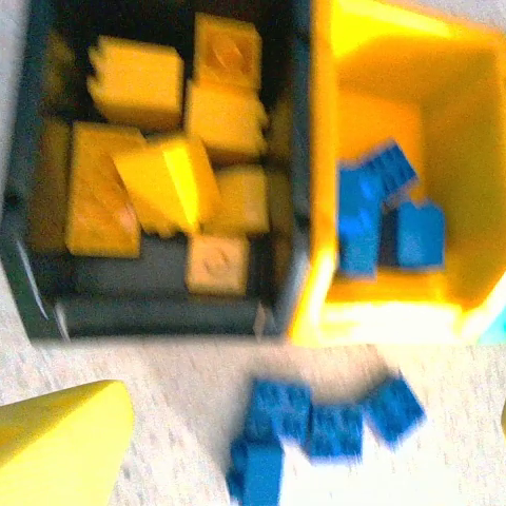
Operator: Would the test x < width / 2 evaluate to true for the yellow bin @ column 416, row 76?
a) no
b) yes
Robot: a
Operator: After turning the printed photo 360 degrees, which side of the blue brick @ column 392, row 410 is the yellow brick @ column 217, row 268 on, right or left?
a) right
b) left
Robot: b
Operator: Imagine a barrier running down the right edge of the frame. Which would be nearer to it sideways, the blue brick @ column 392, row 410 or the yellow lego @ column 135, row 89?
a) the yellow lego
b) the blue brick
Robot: b
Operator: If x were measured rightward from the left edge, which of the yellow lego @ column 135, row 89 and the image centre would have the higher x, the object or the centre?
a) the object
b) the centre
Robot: b
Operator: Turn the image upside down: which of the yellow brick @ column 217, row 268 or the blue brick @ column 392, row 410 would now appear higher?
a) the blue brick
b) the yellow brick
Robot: a
